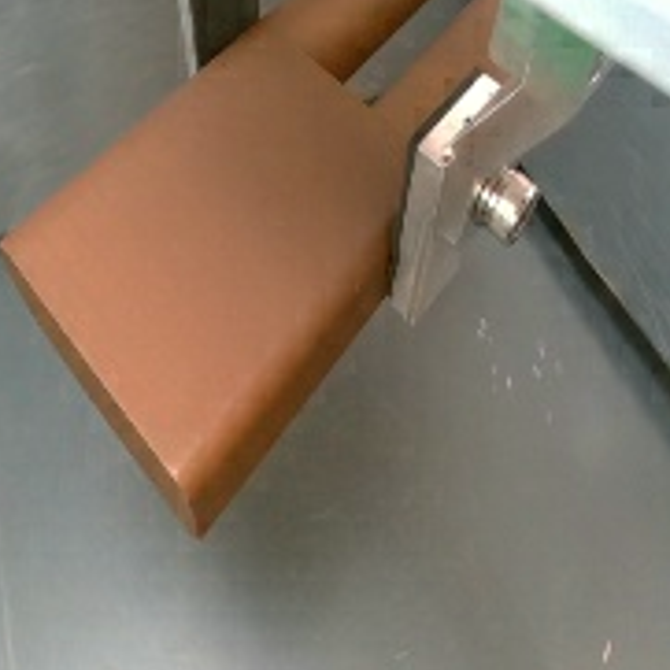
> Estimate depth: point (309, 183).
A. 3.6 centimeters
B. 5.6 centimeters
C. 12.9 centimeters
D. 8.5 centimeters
C
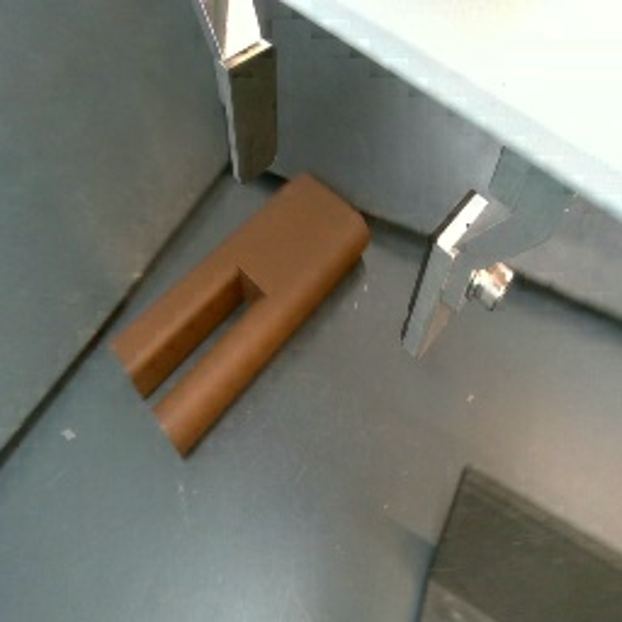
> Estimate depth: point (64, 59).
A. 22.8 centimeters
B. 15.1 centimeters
A
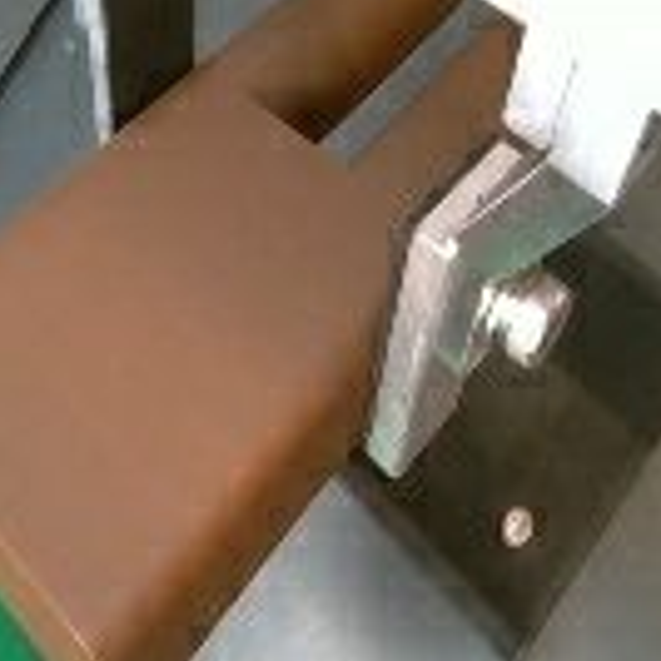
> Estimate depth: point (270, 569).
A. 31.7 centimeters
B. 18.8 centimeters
A
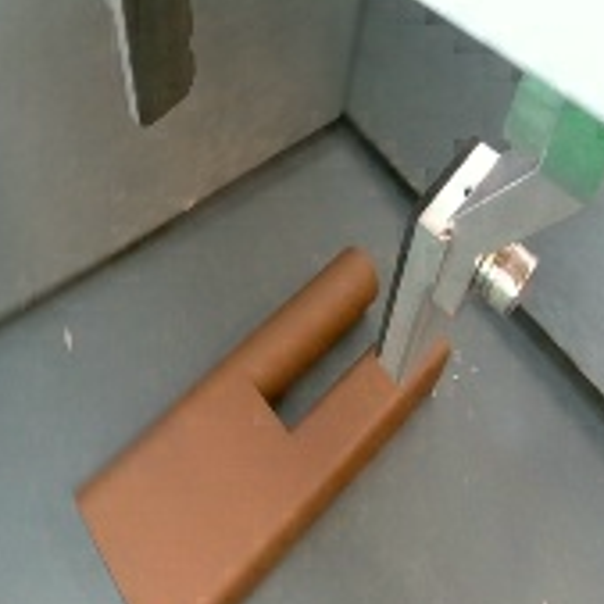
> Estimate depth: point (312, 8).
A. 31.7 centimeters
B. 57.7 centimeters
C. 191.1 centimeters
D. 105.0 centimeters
A
